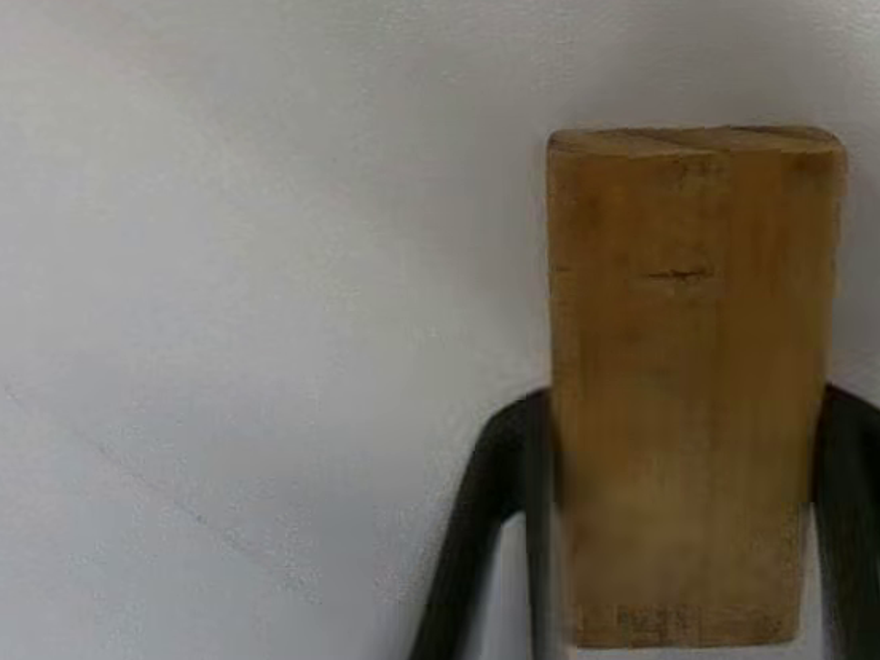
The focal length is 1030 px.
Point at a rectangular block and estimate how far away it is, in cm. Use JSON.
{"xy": [694, 211], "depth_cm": 11.8}
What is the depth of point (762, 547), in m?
0.137
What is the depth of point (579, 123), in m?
0.152
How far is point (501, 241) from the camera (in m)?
0.159
